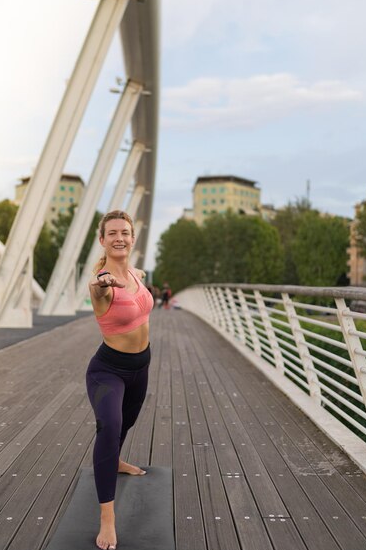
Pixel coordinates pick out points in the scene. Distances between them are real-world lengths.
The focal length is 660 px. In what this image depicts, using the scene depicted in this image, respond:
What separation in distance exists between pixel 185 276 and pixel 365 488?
68.7 meters

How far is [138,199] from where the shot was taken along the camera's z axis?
52887 millimetres

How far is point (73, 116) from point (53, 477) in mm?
12471

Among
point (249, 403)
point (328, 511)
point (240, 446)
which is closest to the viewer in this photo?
point (328, 511)

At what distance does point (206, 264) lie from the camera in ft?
236

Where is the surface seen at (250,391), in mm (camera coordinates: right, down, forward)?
(739, 1276, 7204)

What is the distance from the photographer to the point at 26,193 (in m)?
14.9

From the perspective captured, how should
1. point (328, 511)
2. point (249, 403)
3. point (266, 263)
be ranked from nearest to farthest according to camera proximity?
point (328, 511) → point (249, 403) → point (266, 263)

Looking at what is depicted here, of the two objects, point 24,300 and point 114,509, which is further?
point 24,300

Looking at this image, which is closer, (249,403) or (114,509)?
(114,509)

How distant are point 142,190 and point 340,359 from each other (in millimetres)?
47682

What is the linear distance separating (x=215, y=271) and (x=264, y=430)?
66.9 metres

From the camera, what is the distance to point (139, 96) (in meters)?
28.4

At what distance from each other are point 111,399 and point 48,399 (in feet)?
11.7

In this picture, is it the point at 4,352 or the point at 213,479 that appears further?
the point at 4,352

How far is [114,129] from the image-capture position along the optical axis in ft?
78.5

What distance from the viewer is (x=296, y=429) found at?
533 cm

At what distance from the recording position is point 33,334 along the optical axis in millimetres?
14189

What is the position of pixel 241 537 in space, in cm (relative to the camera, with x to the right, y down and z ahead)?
(28, 125, 313)

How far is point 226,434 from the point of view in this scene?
204 inches

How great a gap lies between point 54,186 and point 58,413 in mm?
9974

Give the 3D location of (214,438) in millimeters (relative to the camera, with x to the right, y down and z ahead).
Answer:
(242, 1255, 5055)

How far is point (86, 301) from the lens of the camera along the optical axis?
108 ft
